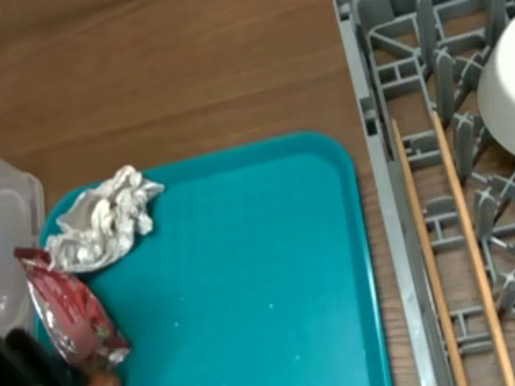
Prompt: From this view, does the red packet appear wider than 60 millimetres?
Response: No.

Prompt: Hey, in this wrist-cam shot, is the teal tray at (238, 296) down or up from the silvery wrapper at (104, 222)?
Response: Down.

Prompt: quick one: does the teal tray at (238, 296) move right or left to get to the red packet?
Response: Left.

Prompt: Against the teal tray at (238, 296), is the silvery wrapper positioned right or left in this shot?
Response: Left.

